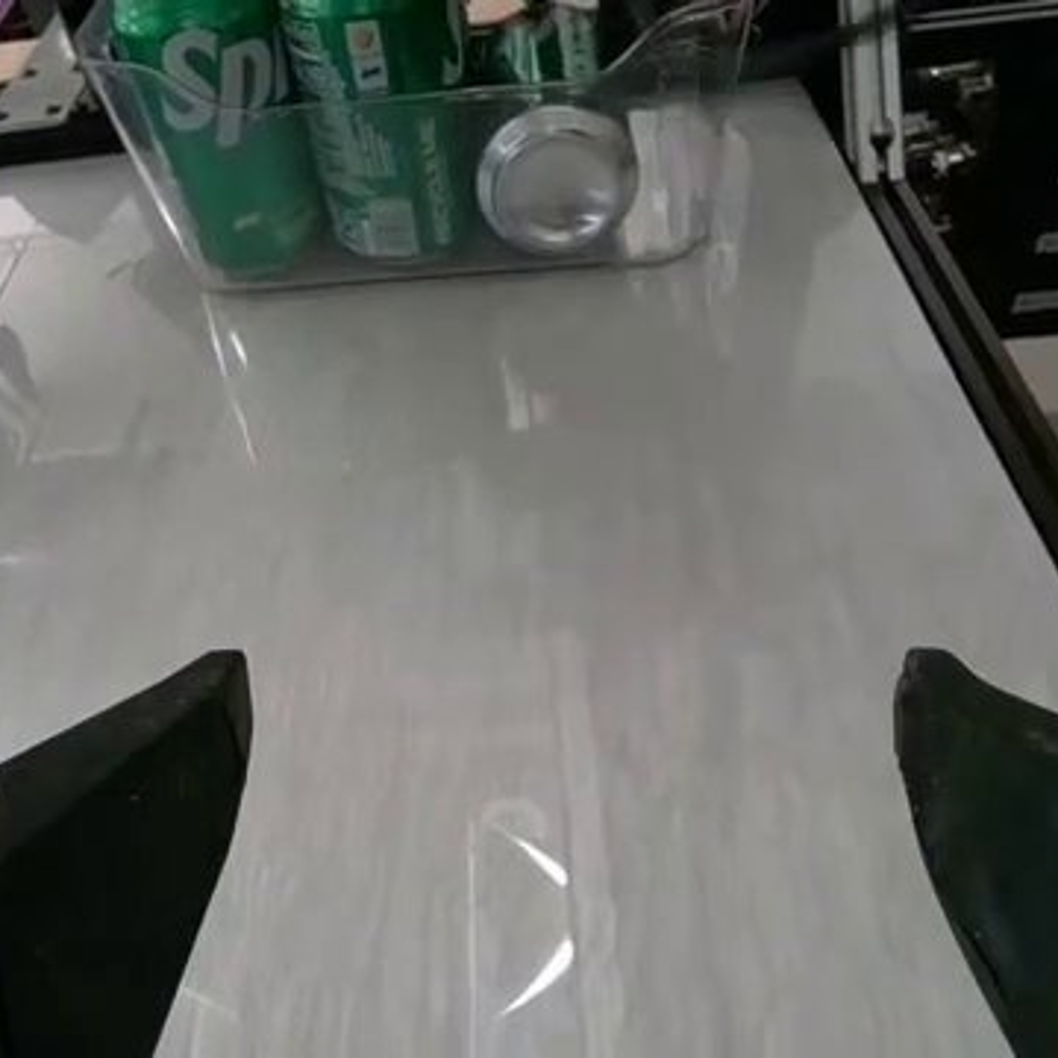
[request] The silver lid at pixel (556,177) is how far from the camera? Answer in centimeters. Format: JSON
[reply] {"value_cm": 37.1}
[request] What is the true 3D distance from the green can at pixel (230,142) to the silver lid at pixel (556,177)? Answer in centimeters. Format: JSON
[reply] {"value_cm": 12.6}
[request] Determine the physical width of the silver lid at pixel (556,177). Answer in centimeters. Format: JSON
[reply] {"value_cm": 6.2}
